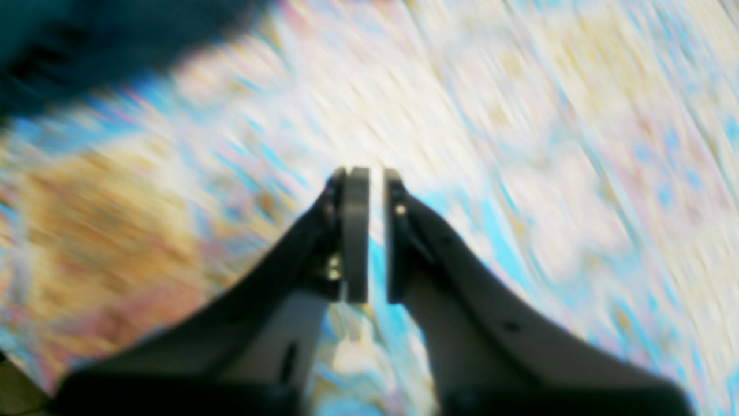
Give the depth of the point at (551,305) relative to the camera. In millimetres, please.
Looks like 181 mm.
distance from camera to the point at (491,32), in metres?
The depth is 0.227 m.
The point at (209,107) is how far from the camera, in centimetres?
Roughly 19.0 cm.
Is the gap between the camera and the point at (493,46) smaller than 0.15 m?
nope
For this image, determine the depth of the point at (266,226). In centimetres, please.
It's 17.6 cm away.
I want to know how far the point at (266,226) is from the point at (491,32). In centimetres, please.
The distance is about 20.6 cm.
